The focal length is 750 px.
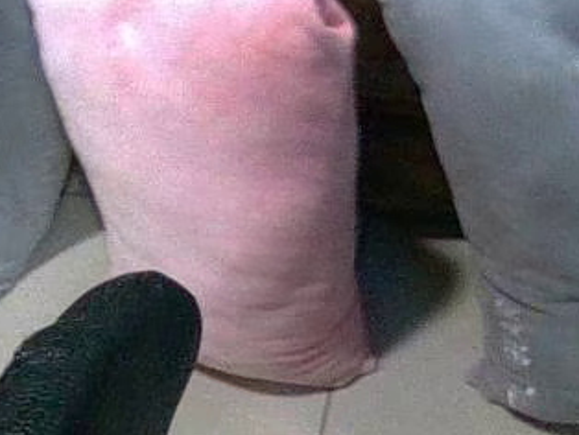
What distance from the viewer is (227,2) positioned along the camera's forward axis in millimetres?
438

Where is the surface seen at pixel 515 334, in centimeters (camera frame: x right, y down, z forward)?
(16.0, 8.4, 51.7)

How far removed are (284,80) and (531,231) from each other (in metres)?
0.174

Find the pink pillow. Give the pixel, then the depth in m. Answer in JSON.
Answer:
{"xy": [207, 148], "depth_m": 0.469}

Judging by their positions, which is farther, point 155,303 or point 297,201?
point 297,201

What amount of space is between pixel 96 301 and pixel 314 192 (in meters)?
0.395

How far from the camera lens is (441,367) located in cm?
63.6

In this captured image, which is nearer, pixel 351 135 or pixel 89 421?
pixel 89 421

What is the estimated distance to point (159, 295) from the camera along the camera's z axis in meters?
0.092

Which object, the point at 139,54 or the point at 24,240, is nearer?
the point at 139,54

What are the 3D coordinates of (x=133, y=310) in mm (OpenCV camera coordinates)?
(-17, 11, 86)

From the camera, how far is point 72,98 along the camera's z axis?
529 mm

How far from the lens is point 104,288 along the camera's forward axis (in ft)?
0.307

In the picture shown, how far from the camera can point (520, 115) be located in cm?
40.1

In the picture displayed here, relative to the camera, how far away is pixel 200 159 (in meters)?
0.477

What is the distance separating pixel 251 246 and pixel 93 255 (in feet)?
1.041

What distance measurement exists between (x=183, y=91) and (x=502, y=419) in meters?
0.368

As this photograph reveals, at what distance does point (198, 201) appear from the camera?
49.9cm
